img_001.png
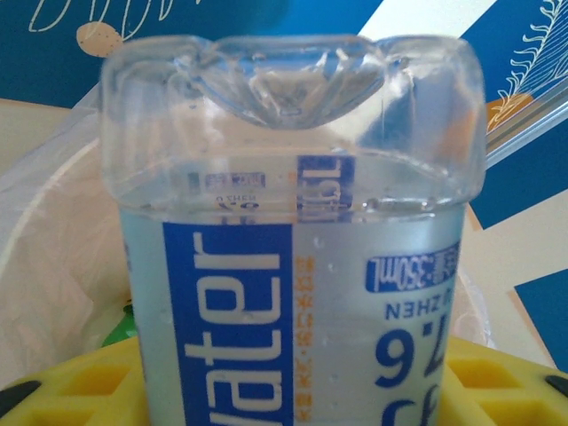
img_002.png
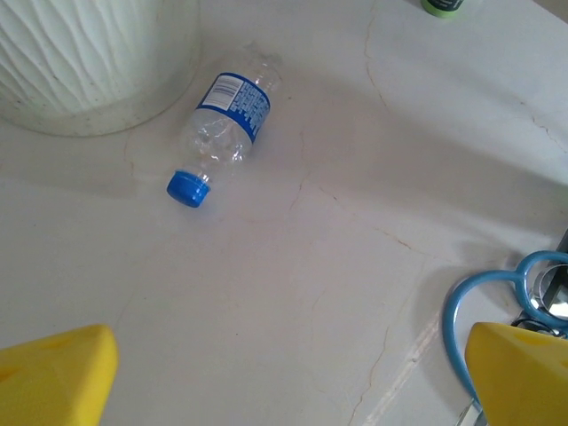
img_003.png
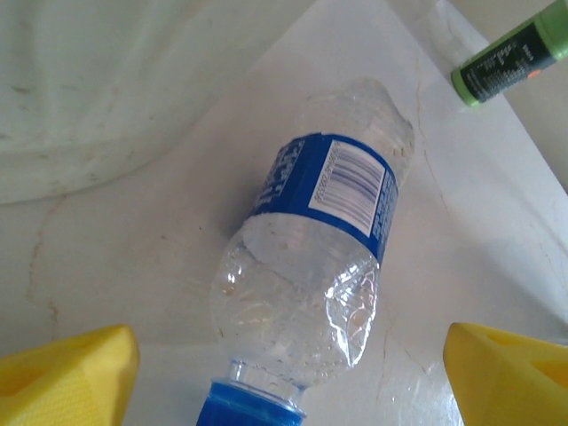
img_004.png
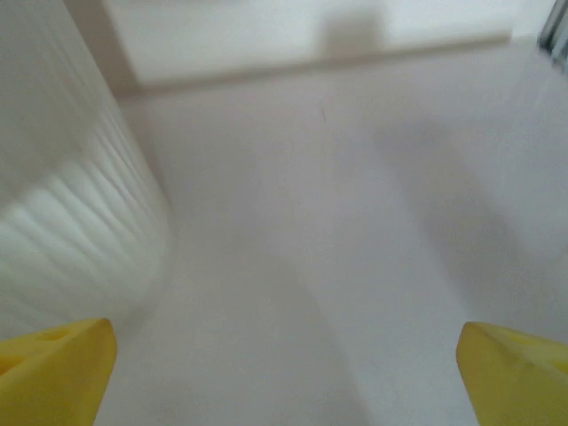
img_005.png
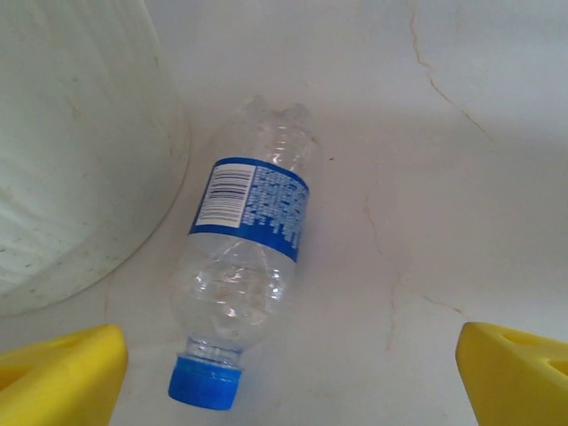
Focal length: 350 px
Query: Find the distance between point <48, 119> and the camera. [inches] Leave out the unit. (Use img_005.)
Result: 5.1
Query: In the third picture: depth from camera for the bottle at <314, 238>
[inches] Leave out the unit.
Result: 4.4
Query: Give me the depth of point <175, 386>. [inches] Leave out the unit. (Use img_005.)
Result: 5.8
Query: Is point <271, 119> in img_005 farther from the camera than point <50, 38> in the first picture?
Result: no
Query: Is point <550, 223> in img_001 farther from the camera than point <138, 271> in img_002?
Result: yes
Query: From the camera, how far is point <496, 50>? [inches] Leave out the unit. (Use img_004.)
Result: 15.0
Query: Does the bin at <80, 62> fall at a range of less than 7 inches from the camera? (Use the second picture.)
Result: no
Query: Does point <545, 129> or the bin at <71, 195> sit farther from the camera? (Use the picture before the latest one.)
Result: point <545, 129>
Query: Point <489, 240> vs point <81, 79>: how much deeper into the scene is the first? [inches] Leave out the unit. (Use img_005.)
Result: 2.7
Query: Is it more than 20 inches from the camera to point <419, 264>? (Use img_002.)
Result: no
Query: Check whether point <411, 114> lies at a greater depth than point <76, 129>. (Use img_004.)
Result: yes
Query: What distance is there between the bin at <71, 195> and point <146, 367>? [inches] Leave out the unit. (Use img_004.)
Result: 4.9
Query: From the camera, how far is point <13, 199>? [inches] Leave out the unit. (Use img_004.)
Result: 5.6
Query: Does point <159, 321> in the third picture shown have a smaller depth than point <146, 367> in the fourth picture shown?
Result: yes
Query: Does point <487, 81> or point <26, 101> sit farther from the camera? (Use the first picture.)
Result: point <487, 81>
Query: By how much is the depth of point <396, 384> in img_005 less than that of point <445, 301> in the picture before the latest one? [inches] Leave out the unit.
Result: 2.1
